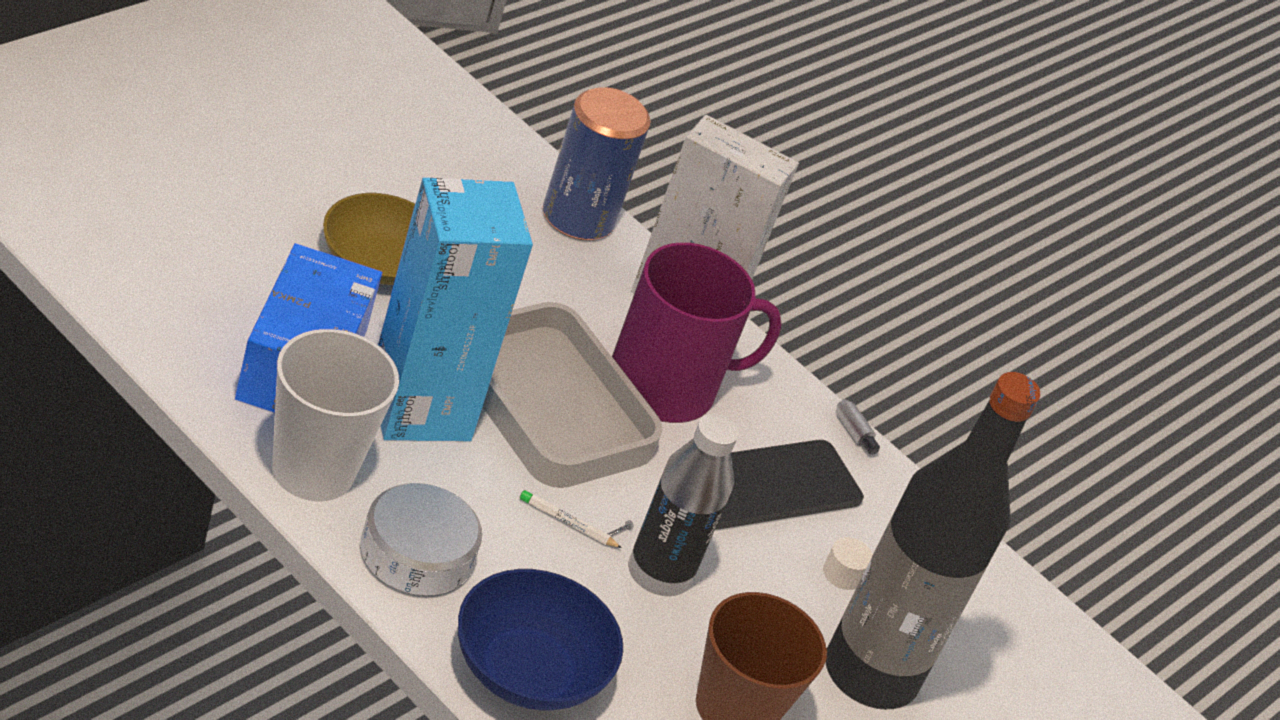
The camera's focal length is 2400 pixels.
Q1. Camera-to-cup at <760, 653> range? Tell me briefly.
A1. Roughly 1.74 m from the viewpoint.

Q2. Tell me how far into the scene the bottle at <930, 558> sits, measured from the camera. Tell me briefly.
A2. 1.67 m.

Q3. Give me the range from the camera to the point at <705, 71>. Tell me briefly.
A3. About 3.87 m.

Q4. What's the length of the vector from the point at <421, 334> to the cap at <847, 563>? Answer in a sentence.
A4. The distance is about 0.37 m.

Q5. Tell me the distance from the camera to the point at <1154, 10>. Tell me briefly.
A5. About 4.40 m.

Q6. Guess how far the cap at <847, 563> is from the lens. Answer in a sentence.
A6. It's about 1.84 m away.

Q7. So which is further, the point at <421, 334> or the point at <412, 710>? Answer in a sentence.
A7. The more distant is the point at <412, 710>.

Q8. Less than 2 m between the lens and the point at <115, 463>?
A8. No

